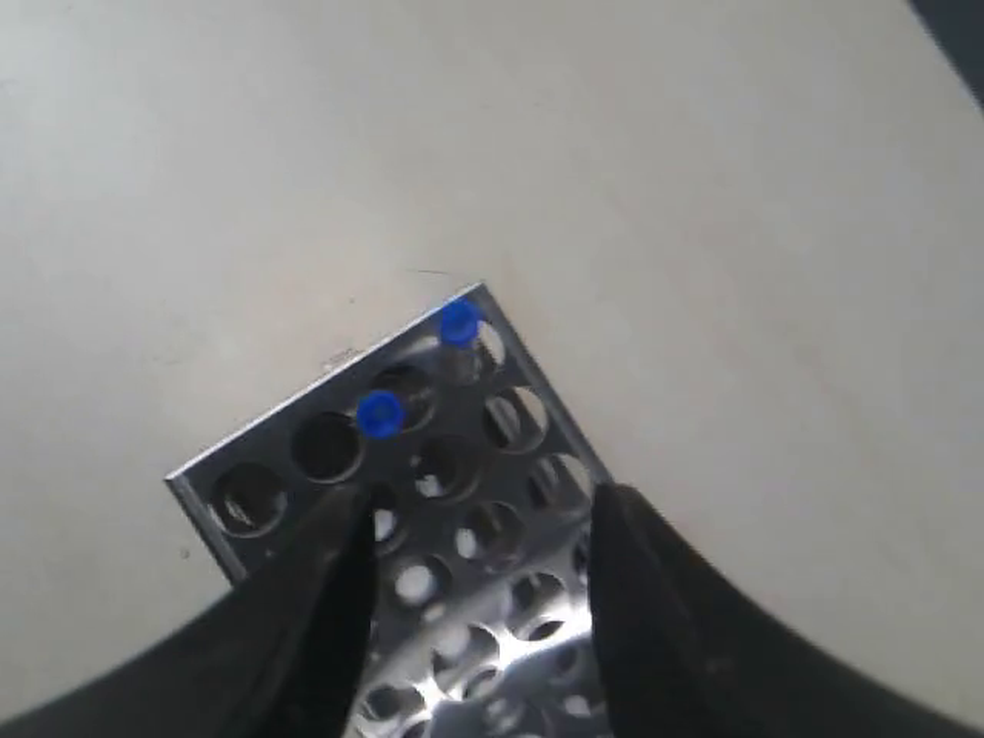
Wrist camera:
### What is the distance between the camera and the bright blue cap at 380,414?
19.4 cm

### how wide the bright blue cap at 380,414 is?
1.2 cm

